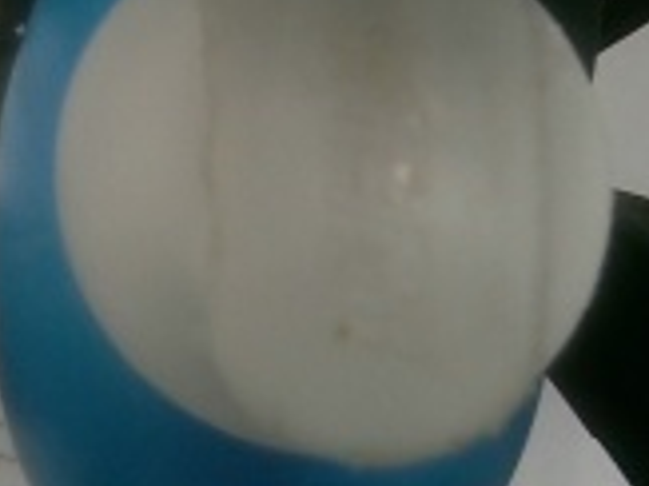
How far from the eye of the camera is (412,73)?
74 millimetres

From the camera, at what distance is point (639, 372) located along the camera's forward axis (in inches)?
3.85

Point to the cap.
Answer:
[316,185]

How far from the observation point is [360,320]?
0.247ft

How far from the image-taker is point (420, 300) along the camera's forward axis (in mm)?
75

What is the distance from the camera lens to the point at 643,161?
31.6 centimetres

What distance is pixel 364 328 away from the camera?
0.076 m

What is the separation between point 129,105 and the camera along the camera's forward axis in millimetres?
74

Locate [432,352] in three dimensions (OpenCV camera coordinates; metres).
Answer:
(0.009, 0.009, 0.078)

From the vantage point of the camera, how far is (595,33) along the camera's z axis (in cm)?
10.8
